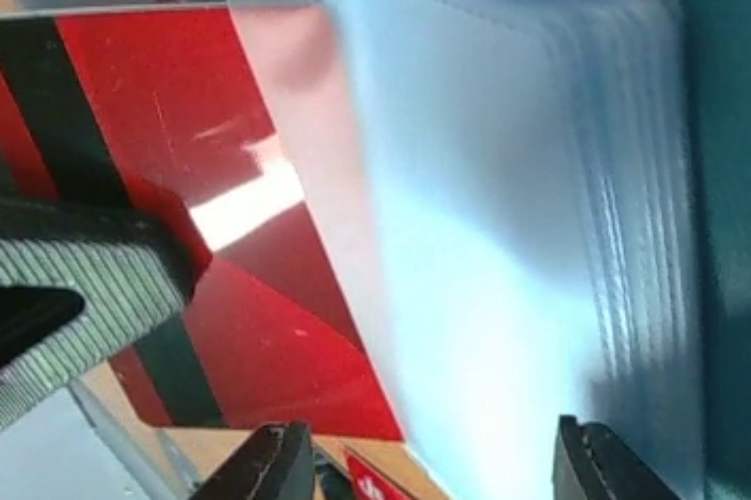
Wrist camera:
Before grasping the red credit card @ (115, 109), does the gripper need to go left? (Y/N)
Y
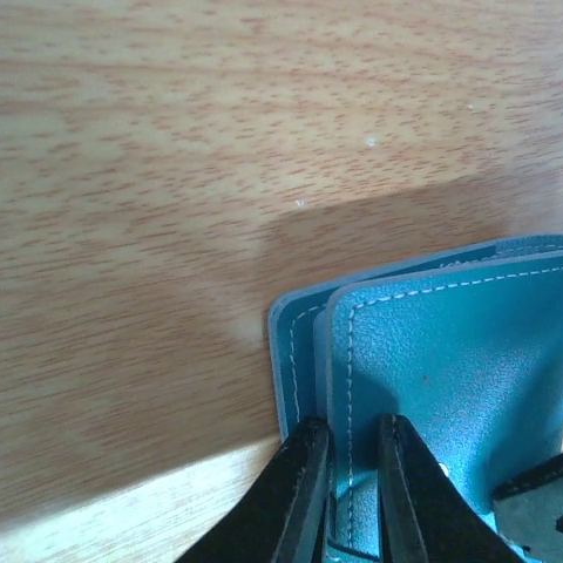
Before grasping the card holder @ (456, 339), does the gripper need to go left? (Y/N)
N
